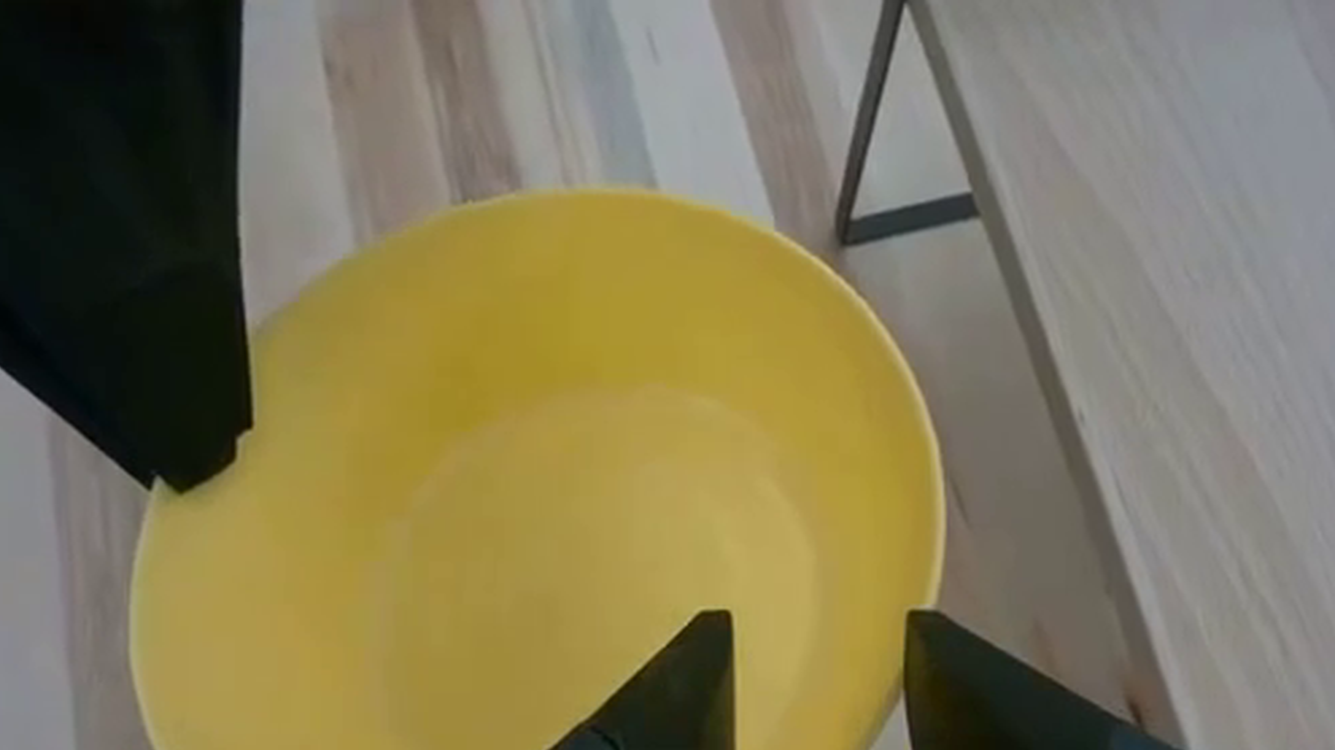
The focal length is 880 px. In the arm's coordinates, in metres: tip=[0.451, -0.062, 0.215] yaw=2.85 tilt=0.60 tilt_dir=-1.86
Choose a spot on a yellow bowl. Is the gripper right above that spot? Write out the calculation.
Yellow bowl: at (589, 441)
Going straight down, the gripper lands at: (800, 654)
Error right in the image ≈ -0.037 m
Error up in the image ≈ 0.039 m
Image right, in the arm's axes = (cos(yaw), sin(yaw)) = (cos(2.85), sin(2.85)) = (-0.958, 0.287)
Image up, in the arm's axes = (-sin(yaw), cos(yaw)) = (-0.287, -0.958)
Move = error right × image right + error up × image up = -0.037 × (-0.958, 0.287) + 0.039 × (-0.287, -0.958) = (0.024, -0.048) m
New position = tip + move = (0.451, -0.062) + (0.024, -0.048) = (0.475, -0.110) m
Length of the move = √(0.024² + (-0.048)²) = 0.054 m
Lined up (within 0.02 m)? 0.054 ≥ 0.02, so no
